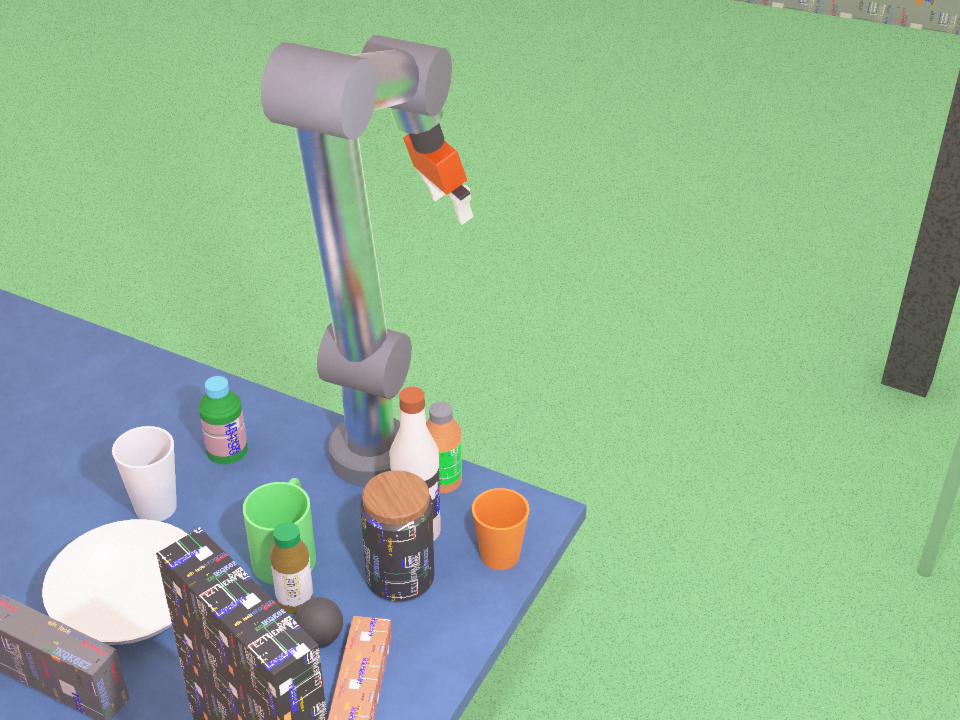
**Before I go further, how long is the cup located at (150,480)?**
Around 0.12 m

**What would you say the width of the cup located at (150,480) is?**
Around 0.06 m

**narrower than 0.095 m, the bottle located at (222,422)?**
Yes

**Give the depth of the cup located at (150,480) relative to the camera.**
Around 1.73 m

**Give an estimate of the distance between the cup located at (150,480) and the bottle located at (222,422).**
Around 0.14 m

